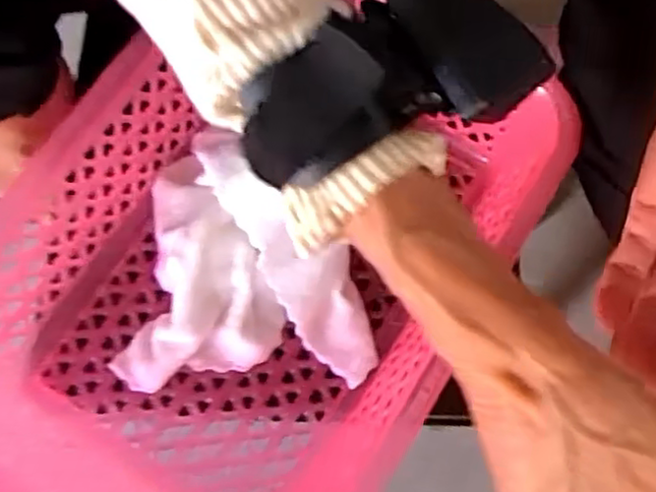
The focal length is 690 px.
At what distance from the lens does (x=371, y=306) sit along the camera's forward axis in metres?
0.393

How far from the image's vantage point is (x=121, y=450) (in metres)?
0.374

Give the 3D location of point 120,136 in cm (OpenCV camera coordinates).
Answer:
(-10.6, -5.7, 36.3)

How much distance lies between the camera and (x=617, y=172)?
1.053 ft

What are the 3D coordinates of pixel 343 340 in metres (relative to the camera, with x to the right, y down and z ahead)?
(0.009, 0.051, 0.378)

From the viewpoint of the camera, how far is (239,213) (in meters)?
0.354

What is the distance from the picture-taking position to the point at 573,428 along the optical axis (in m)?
0.191

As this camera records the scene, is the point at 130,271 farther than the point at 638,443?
Yes

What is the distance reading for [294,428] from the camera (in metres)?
0.376

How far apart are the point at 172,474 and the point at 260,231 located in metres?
0.135

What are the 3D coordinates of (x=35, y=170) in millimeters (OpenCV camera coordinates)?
(-138, -36, 339)

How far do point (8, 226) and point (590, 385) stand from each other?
0.272m

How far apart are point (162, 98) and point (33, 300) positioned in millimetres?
125

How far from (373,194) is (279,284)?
6.96 inches

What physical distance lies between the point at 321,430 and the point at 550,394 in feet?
0.650

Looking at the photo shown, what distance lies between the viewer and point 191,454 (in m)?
0.373

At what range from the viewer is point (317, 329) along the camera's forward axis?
0.375m

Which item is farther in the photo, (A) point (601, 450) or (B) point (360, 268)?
(B) point (360, 268)

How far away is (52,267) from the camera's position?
36.9 cm

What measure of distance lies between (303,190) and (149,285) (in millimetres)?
210

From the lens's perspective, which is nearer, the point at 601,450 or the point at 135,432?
the point at 601,450
